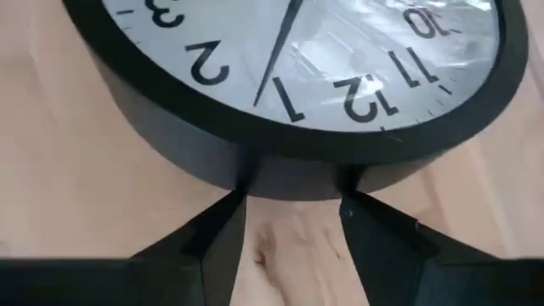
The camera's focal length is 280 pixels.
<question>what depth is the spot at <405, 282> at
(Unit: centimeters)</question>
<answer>roughly 6.5 centimeters</answer>
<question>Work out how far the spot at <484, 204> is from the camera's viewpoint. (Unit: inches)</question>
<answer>roughly 8.1 inches</answer>
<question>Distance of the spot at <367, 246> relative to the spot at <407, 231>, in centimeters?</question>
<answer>roughly 1.8 centimeters</answer>
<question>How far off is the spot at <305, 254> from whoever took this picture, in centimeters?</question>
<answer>roughly 18.7 centimeters</answer>
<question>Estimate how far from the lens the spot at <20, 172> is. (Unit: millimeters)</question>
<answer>roughly 171 millimeters</answer>
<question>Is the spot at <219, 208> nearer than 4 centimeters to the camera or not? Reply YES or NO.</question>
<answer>NO</answer>
